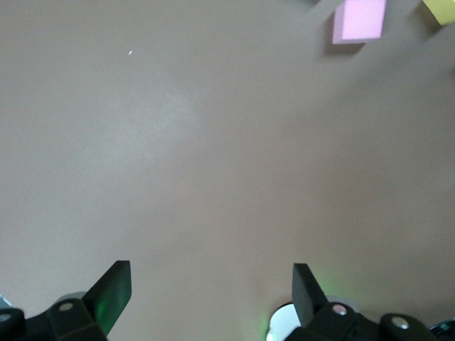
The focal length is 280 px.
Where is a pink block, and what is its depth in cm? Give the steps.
Position in the image: (359, 18)
Opposite edges: (334, 22), (382, 22)
Size in the image = 382 - 334 = 48 px
True size: about 7.8 cm
Distance from the camera = focal length * true size / size in the image = 280 * 7.8 / 48 = 45.5 cm
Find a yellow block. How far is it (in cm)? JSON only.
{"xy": [444, 13], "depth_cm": 47.7}
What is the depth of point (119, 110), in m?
0.590
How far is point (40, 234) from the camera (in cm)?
70.3
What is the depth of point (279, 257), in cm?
67.5
